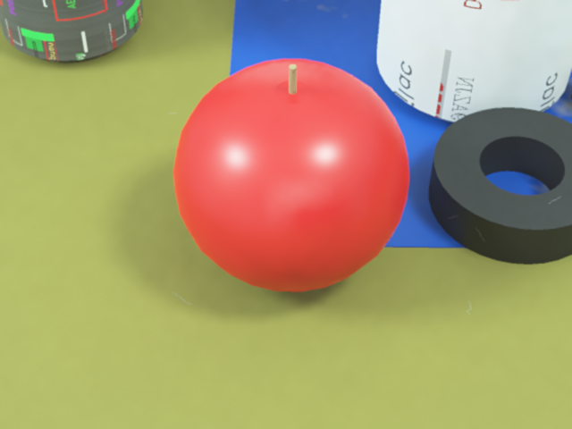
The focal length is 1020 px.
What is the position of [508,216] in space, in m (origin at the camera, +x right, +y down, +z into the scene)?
(0.080, 0.001, 0.368)

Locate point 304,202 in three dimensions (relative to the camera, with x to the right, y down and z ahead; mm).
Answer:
(6, -4, 317)

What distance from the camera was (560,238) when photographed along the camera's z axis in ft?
1.213

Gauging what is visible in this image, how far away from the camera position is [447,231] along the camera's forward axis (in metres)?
0.387

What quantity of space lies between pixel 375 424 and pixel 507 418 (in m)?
0.043

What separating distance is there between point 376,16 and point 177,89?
0.344ft

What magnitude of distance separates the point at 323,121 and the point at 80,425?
0.125 meters

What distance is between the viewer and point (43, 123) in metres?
0.430

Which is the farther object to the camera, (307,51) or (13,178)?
(307,51)

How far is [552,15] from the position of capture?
388 millimetres

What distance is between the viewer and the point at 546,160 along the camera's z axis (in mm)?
399

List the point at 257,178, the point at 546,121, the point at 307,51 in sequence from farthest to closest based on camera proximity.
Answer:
the point at 307,51 → the point at 546,121 → the point at 257,178

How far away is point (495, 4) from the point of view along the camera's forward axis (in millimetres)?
379

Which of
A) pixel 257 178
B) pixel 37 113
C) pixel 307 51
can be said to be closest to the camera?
pixel 257 178

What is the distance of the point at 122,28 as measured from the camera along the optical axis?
453mm

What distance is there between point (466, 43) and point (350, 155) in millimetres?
100

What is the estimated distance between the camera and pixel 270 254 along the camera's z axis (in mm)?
325

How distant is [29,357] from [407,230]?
5.75 inches

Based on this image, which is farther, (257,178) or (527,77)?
(527,77)

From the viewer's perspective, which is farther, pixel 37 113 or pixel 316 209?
pixel 37 113

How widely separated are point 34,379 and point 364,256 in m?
0.117

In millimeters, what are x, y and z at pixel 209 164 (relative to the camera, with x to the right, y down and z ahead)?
(-24, -16, 325)

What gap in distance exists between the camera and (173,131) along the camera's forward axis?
0.427 m
